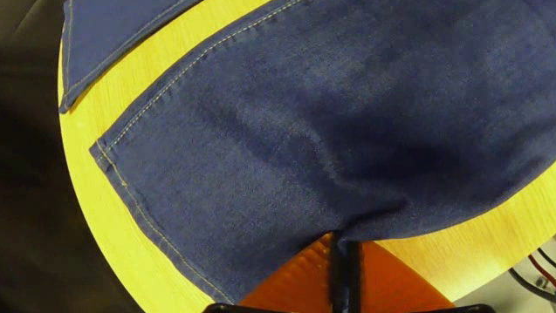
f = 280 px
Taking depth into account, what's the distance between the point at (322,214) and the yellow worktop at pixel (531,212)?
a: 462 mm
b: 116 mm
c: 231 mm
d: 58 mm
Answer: b
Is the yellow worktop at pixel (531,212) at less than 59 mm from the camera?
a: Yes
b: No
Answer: b
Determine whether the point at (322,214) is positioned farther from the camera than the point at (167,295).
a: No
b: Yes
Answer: a
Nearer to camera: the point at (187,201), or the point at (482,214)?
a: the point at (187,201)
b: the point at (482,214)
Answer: b
